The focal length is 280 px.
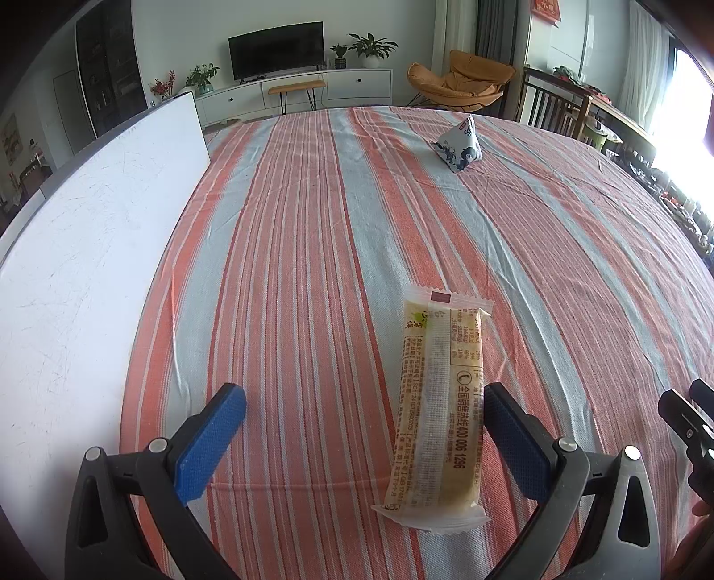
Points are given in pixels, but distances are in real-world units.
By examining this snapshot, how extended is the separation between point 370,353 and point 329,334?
0.072ft

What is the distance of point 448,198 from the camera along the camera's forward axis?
20.2 cm

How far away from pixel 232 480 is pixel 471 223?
21.1 cm

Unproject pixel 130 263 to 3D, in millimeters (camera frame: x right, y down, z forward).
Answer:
(-146, -28, 128)

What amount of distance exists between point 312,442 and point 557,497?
3.55 inches

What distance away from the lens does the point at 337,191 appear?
0.206 metres

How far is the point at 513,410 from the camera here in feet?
0.269

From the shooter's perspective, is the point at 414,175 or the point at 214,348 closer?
the point at 214,348

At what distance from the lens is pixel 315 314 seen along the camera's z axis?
13.7 centimetres

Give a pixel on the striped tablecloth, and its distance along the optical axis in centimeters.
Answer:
(312,267), 15.6 centimeters

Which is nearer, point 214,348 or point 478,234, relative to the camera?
point 214,348

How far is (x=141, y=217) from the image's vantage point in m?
0.139

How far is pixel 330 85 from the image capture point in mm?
1851

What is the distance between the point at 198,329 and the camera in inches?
5.19

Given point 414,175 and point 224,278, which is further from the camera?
point 414,175

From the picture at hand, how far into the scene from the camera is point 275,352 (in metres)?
0.125

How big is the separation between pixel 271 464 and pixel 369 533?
4.8cm

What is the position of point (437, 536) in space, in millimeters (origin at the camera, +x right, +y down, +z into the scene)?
(30, 89, 76)
